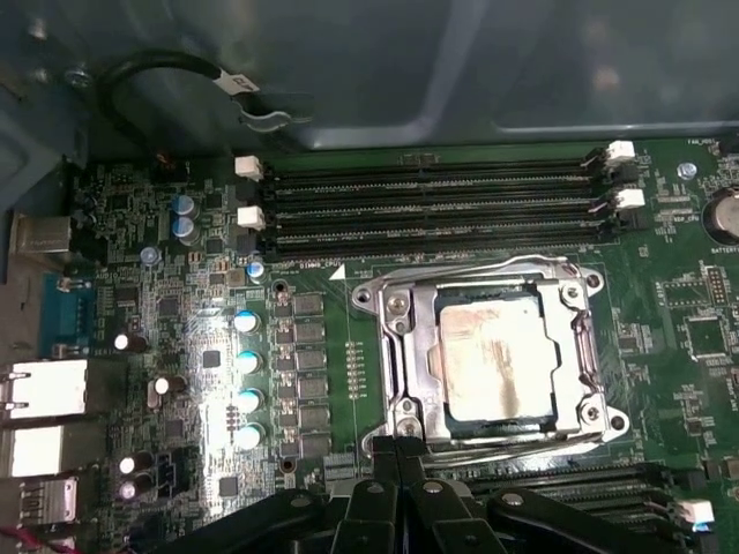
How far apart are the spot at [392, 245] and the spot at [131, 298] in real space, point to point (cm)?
about 10.3 centimeters
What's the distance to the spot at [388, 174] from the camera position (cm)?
about 18.8 centimeters
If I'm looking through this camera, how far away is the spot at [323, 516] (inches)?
about 4.1 inches
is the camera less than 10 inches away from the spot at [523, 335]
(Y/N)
Y
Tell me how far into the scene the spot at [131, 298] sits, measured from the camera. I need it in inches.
about 6.9 inches
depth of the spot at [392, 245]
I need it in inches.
about 7.2 inches
